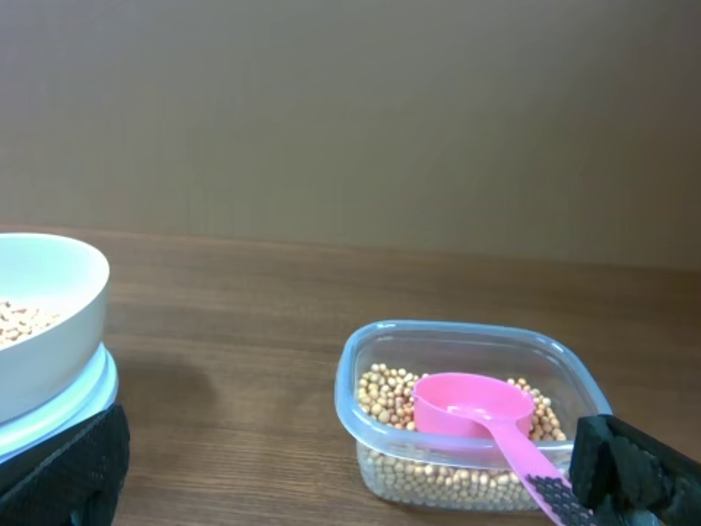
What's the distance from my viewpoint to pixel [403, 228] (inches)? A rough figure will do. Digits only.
25
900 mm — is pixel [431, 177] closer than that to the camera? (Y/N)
Y
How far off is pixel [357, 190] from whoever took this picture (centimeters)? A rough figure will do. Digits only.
60
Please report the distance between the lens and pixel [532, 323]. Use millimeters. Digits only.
490
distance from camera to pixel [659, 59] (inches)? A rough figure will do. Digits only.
21
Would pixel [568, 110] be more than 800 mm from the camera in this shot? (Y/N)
N
